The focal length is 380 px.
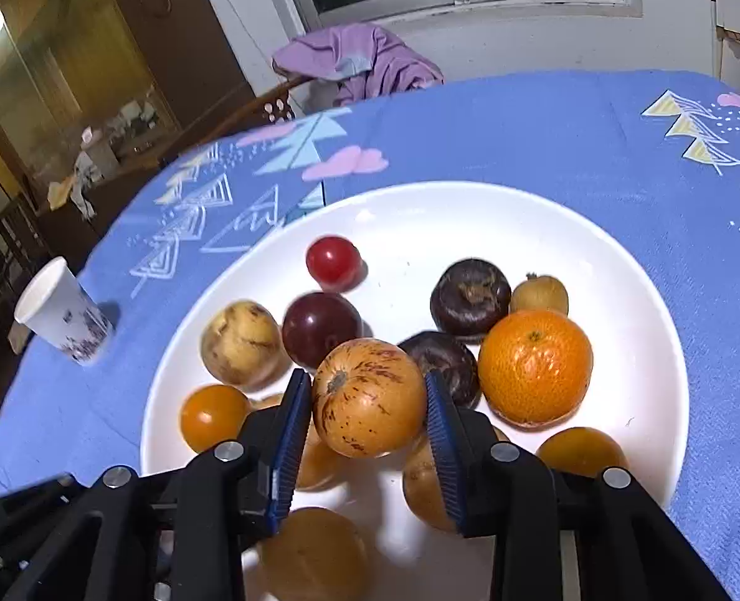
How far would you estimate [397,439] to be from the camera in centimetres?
10.4

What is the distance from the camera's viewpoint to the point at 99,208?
3.542 ft

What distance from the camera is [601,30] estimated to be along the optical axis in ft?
2.60

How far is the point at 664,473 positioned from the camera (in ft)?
0.30

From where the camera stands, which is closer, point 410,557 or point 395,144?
point 410,557

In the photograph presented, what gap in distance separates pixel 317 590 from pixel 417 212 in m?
0.21

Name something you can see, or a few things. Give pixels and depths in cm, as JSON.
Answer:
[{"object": "plum", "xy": [321, 329], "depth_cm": 17.5}, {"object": "mandarin", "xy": [535, 367], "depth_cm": 12.6}, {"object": "speckled fruit", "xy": [370, 397], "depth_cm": 10.3}]

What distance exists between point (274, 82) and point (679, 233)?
1388 mm

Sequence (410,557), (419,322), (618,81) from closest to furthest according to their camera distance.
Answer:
(410,557) < (419,322) < (618,81)

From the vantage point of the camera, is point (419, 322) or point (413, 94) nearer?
point (419, 322)

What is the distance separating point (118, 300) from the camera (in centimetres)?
33.5

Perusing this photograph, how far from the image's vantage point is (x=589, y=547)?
0.06 meters

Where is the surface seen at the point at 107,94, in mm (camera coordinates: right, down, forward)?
(-944, -725, 987)

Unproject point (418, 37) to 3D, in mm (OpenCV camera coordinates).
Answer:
(154, -827, 998)

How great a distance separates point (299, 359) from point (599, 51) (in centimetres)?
127.7

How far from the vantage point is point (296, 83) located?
0.95 meters

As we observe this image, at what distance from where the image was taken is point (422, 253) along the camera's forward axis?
23.1 cm

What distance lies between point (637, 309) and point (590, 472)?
0.08 m
